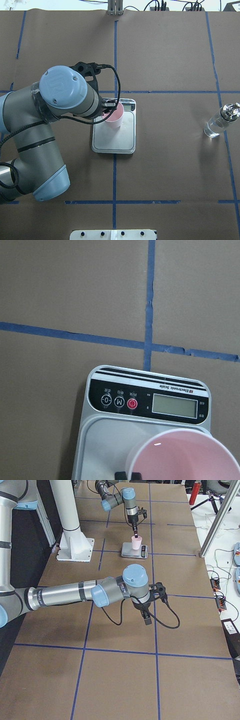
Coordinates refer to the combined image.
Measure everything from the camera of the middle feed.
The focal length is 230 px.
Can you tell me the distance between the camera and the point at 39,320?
27.6 centimetres

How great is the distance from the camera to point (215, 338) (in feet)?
1.055

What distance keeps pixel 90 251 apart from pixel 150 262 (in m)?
0.084

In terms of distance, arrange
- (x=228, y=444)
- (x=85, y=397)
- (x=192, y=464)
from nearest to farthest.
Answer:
(x=192, y=464), (x=85, y=397), (x=228, y=444)

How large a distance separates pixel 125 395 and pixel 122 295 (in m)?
0.133

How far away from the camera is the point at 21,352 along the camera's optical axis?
265mm

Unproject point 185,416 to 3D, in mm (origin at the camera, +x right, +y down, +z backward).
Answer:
(75, 65, -270)

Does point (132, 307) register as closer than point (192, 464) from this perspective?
No

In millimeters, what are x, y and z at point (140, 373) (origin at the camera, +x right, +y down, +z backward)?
(23, 16, -270)

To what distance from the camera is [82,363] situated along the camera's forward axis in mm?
276

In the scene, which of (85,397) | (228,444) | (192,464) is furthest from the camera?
(228,444)

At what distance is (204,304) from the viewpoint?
0.329 metres

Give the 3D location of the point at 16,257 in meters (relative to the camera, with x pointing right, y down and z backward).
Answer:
(-0.129, -0.128, -0.287)

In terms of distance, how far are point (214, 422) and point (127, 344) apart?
0.482 feet

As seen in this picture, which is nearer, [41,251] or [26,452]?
[26,452]

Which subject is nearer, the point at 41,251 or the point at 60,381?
the point at 60,381

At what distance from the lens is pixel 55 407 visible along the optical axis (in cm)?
25.9

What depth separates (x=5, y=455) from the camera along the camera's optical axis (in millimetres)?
239

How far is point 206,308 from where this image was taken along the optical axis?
328mm

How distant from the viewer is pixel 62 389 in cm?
26.5

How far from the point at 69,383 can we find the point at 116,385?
5.6cm

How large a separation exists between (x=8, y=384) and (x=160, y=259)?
0.845 feet

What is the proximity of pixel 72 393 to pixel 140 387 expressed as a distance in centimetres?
7.8
